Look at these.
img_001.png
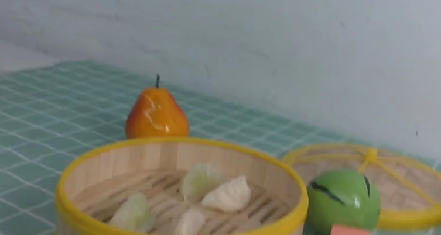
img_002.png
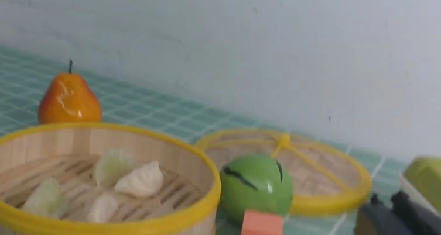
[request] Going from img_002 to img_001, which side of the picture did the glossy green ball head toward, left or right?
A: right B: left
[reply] A: right
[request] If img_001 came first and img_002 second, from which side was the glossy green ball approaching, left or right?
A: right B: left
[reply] A: right
